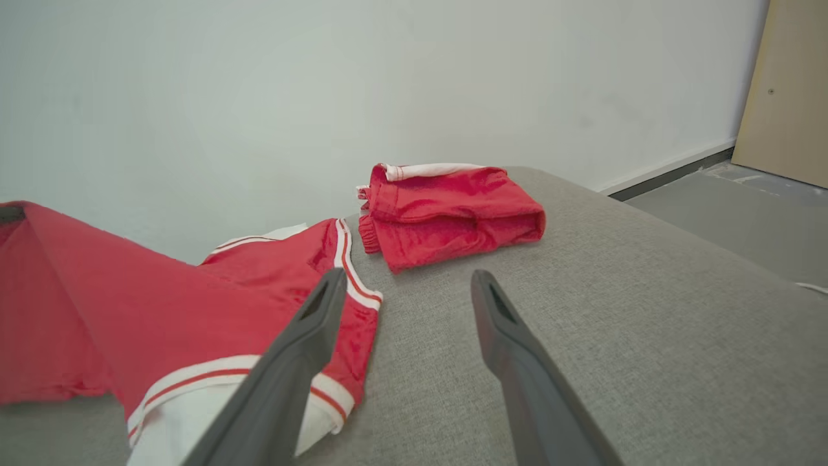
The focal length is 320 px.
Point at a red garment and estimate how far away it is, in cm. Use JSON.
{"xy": [441, 217], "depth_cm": 27.1}
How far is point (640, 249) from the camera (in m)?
0.229
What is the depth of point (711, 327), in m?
0.167
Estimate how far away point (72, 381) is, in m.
0.232
